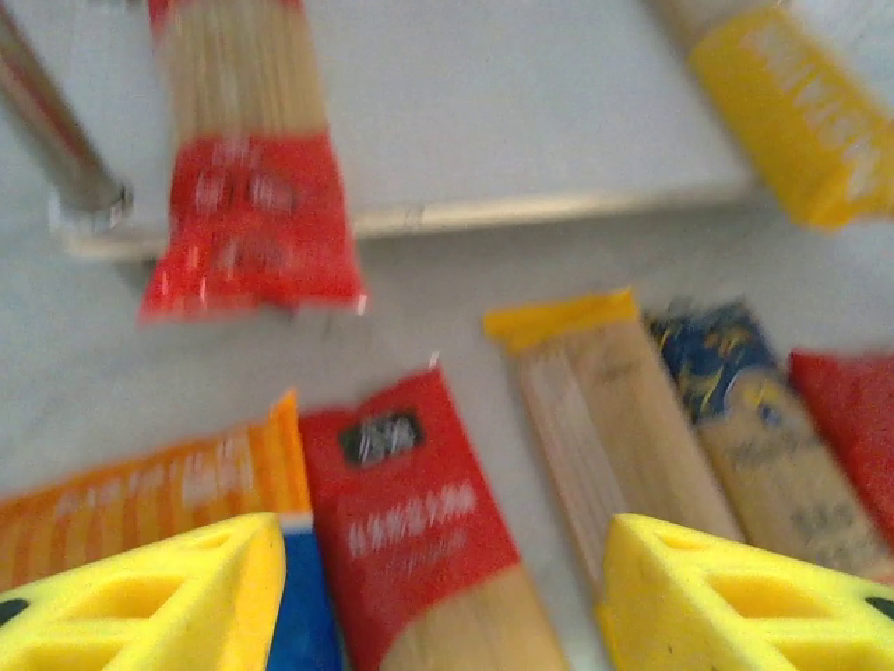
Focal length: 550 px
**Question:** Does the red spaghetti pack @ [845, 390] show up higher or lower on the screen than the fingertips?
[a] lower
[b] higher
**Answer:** [b]

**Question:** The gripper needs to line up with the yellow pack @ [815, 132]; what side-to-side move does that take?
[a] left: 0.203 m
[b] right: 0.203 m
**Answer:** [b]

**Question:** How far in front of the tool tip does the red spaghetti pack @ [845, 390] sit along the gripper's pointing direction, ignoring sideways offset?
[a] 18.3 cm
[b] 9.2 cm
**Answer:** [a]

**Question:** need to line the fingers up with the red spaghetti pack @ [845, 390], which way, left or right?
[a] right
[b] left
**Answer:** [a]

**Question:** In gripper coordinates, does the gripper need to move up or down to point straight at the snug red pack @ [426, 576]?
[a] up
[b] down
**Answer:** [b]

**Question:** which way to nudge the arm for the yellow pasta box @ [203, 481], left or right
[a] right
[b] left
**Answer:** [b]

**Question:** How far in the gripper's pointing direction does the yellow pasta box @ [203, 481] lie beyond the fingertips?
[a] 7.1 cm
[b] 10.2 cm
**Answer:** [b]

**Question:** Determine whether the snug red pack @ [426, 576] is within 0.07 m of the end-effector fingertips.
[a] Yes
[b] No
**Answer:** [b]

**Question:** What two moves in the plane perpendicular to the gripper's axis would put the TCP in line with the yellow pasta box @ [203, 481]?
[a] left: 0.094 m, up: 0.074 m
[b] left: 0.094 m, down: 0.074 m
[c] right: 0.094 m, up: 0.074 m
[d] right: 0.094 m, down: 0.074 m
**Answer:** [b]

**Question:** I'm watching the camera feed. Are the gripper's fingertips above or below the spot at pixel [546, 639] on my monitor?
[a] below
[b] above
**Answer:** [b]

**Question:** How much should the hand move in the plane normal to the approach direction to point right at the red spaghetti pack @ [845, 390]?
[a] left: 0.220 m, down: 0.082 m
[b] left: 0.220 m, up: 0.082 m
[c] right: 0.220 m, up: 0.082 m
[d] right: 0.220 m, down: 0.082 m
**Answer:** [d]

